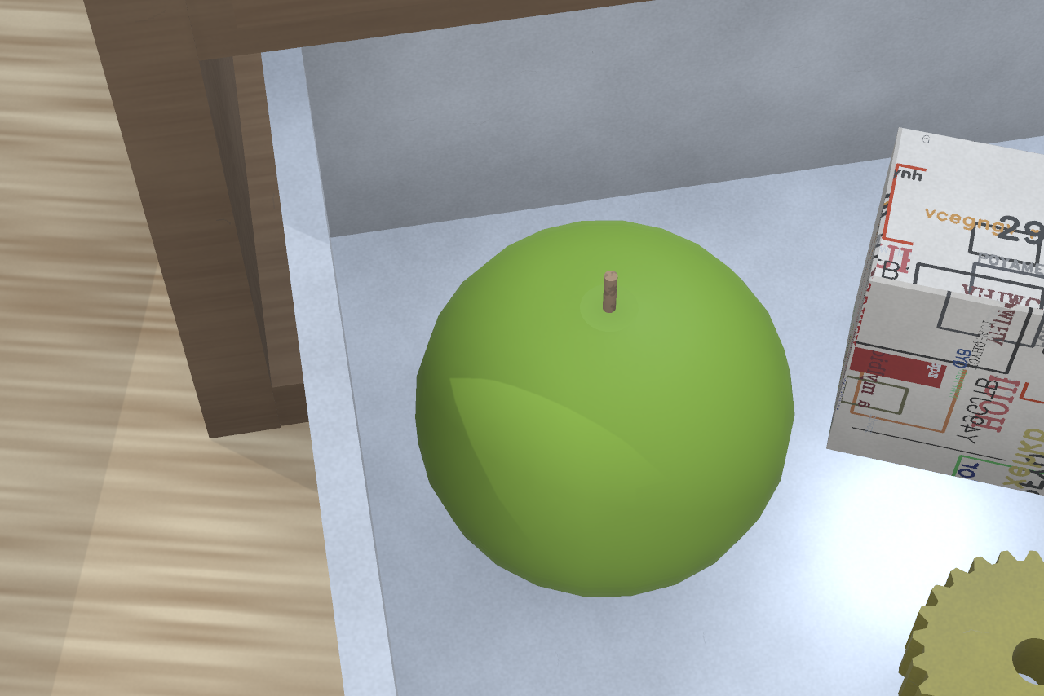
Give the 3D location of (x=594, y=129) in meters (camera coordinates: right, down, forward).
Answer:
(0.017, -0.051, 0.428)

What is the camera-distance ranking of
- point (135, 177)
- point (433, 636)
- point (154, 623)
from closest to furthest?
point (135, 177), point (433, 636), point (154, 623)

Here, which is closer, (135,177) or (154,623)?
(135,177)

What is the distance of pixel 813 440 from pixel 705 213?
0.07 metres

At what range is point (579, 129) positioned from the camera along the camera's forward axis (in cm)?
42.7

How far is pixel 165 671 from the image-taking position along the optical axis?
40.3cm

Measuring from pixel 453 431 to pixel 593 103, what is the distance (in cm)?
10.5

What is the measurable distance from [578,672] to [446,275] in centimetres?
10.7

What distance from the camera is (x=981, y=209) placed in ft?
1.20

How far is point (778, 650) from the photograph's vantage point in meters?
0.38

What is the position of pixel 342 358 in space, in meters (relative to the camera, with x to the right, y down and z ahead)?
(-0.032, 0.002, 0.322)

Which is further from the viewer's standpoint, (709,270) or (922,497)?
(922,497)

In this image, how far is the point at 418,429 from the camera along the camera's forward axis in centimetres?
36.7

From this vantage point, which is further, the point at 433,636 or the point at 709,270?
the point at 433,636

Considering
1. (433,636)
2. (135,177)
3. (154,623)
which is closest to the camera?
(135,177)

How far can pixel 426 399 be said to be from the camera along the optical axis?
359 mm

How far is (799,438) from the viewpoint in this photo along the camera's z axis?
411mm

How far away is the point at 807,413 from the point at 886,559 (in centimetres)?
4.0

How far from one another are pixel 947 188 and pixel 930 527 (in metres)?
0.08

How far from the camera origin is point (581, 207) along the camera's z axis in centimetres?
44.9

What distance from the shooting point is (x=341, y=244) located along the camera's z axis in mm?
443

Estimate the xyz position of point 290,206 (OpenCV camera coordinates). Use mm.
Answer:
(-43, -27, 341)

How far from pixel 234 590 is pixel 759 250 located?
0.487 ft
